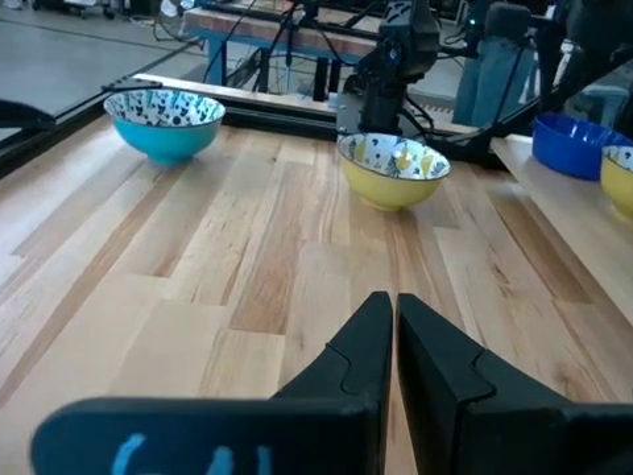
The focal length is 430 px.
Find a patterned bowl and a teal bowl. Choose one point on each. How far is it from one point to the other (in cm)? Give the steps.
Patterned bowl: pixel (401, 160), depth ≈ 49.2 cm
Teal bowl: pixel (172, 132), depth ≈ 42.4 cm
Offset across the image ≈ 23.5 cm
Depth offset = 49.2 − 42.4 = 6.8 cm
Straight-line distance = √(offset across the image² + depth offset²) = √(23.5² + 6.8²) = 24.5 cm
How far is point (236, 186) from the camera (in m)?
0.45
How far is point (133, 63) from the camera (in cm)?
346.9
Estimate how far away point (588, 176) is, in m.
0.50
